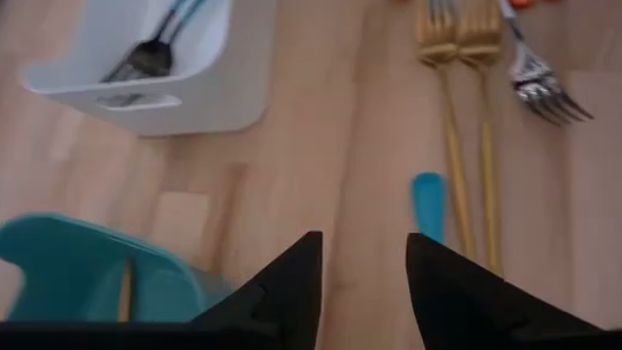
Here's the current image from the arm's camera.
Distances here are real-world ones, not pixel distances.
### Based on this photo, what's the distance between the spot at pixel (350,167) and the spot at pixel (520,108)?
11.6 centimeters

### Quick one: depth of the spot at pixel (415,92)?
26.0 centimeters

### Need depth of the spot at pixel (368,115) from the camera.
26.4 centimeters

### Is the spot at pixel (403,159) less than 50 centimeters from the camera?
yep

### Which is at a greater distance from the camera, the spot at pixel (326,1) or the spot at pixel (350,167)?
the spot at pixel (326,1)

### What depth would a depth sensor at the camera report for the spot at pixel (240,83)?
24.1 centimeters

